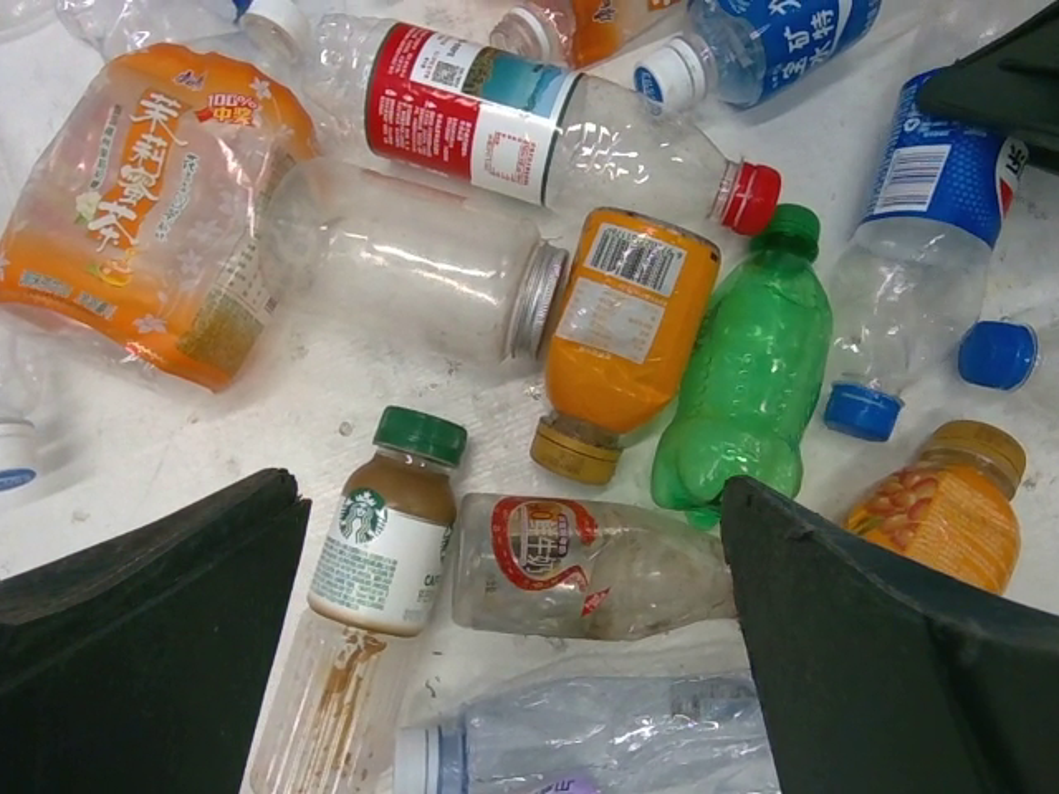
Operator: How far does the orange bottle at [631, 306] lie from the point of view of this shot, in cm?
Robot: 29.3 cm or so.
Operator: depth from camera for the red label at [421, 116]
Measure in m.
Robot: 0.324 m.
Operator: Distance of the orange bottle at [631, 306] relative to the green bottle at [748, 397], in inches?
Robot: Roughly 2.4 in.
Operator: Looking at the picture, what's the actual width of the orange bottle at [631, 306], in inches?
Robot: 2.3 in, roughly.
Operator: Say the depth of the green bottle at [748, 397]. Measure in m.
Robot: The green bottle at [748, 397] sits about 0.296 m away.
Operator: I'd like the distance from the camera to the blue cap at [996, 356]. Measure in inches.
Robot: It's 12.5 in away.
